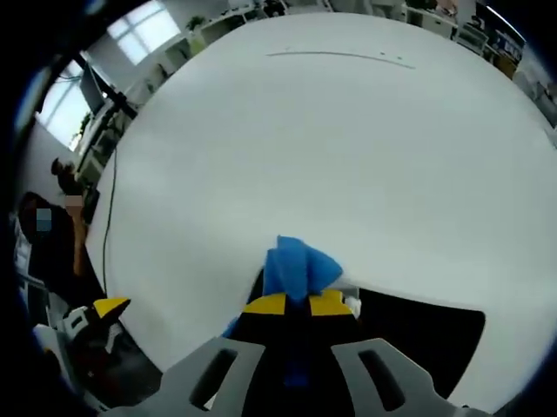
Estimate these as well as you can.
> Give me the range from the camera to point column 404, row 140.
roughly 16.5 centimetres
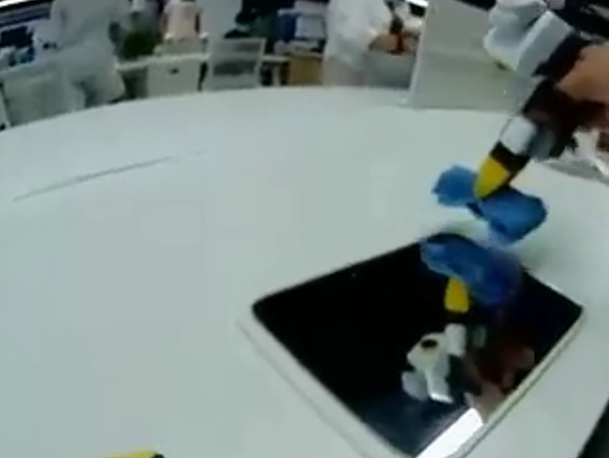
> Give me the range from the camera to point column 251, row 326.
roughly 26.3 centimetres
